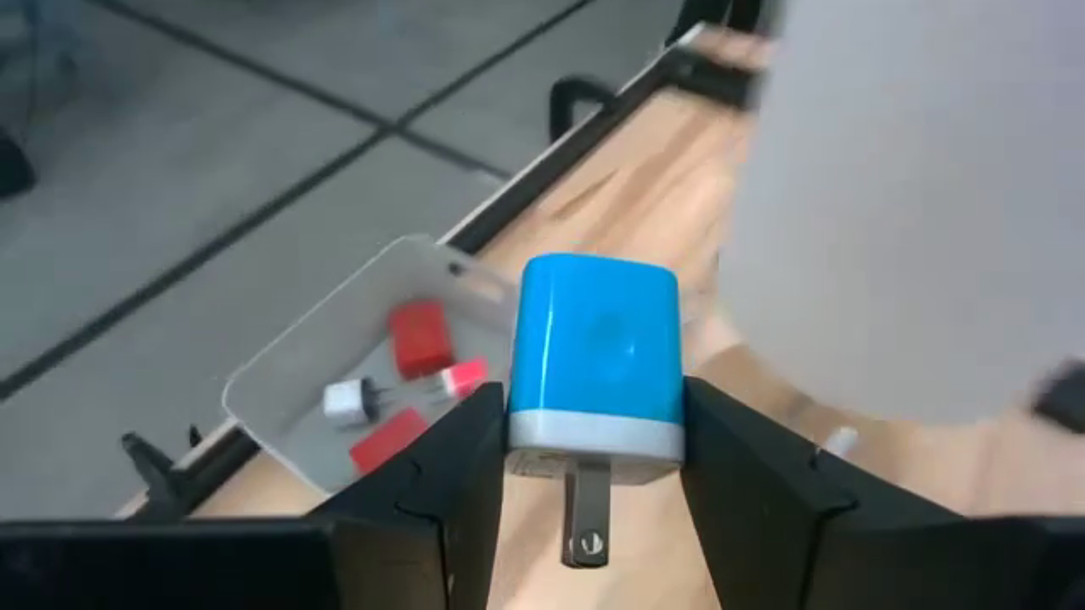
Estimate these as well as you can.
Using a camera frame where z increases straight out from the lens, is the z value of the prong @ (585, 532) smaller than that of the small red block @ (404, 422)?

yes

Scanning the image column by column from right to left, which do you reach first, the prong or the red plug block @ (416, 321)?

the prong

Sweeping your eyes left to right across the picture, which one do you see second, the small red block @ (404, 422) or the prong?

the prong

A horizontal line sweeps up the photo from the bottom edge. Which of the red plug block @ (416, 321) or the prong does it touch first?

the prong

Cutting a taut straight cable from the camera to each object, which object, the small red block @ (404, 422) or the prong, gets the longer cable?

the small red block

